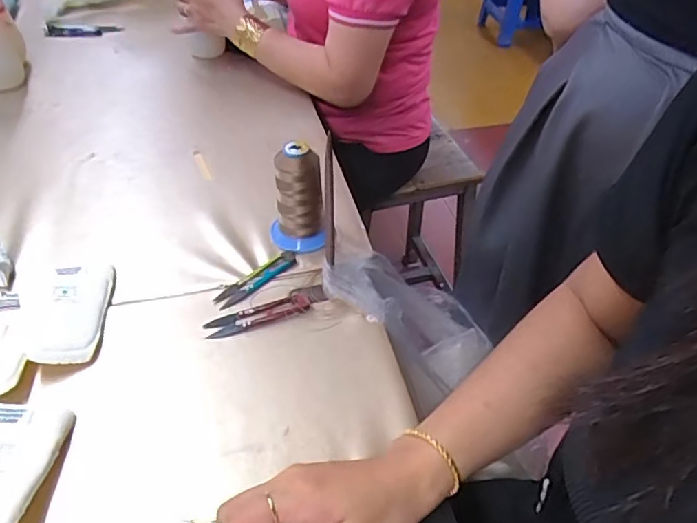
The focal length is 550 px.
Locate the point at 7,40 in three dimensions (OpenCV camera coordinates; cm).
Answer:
(-51.6, -33.4, 80.1)

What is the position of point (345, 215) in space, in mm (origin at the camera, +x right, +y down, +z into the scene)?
(-4, -52, 620)

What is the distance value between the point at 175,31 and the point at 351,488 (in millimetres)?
794

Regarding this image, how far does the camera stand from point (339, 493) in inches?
12.38

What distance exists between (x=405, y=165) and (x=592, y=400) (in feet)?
2.72

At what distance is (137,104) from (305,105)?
25.0 cm

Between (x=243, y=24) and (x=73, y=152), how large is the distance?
312 mm

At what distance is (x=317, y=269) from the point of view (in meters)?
0.57

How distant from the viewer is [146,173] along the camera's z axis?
68.4 cm

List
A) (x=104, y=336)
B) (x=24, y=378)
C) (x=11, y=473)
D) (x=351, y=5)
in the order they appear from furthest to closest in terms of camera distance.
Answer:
(x=351, y=5) > (x=104, y=336) > (x=24, y=378) > (x=11, y=473)

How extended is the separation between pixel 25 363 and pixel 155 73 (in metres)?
0.57

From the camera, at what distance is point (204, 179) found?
0.69 metres

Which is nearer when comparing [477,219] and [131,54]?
[477,219]

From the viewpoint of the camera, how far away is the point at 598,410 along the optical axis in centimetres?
23.6

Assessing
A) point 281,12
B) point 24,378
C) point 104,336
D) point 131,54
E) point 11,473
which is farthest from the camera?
point 281,12

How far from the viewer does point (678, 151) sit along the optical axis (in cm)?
24.4

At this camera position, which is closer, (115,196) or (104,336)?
(104,336)

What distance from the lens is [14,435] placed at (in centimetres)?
40.3

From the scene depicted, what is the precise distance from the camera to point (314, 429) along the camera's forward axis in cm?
44.7

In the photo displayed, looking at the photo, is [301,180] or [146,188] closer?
[301,180]

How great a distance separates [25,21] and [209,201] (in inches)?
24.31

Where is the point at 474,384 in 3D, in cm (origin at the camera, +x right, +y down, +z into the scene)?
(8.9, 8.8, 39.4)

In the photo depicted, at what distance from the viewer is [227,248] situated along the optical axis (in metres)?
0.60
